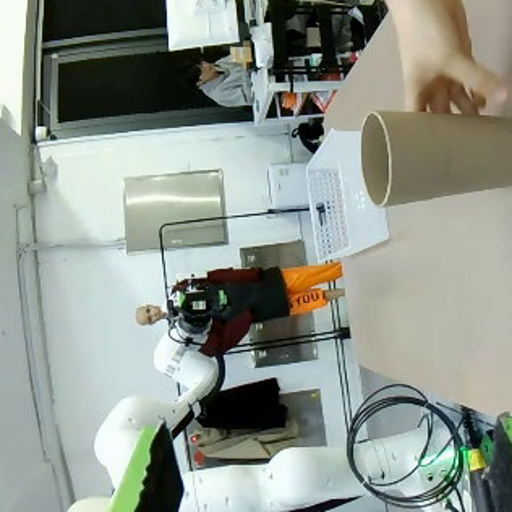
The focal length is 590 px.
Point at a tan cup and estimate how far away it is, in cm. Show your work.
Pixel: (417, 154)
Endpoints: (452, 115), (452, 193)
Apparent size = 193 - 115 = 78 px
Actual size ≈ 6.9 cm
Depth = focal length * actual size / apparent size = 590 * 6.9 / 78 = 52.2 cm
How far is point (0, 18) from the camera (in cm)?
360.3
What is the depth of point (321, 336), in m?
4.417
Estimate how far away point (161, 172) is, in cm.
428.4
